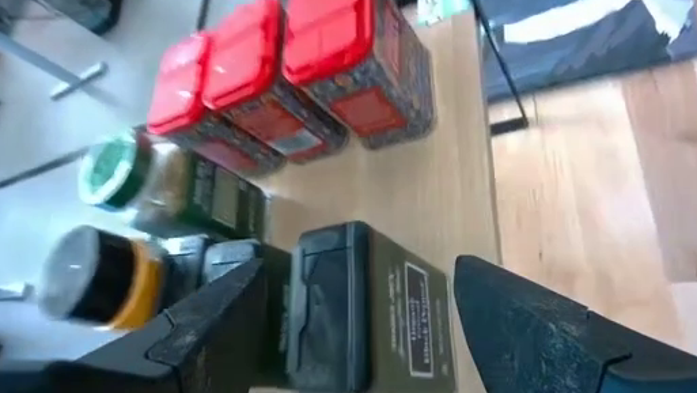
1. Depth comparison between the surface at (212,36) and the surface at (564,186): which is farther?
Comparing how far the surface at (212,36) and the surface at (564,186) are from the camera, the farther is the surface at (564,186).
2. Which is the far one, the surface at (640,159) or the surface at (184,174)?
From the camera's viewpoint, the farther of the surface at (640,159) and the surface at (184,174) is the surface at (640,159).
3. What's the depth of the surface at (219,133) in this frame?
The z-distance from the camera to the surface at (219,133) is 26.3 centimetres.
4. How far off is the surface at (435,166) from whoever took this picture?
Looking through the camera, the surface at (435,166) is about 24.2 centimetres away.
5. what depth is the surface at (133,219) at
From the lens, the surface at (133,219) is about 22.8 centimetres away.
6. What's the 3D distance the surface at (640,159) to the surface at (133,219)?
The surface at (640,159) and the surface at (133,219) are 34.1 centimetres apart.
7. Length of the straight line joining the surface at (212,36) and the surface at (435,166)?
The surface at (212,36) and the surface at (435,166) are 15.5 centimetres apart.
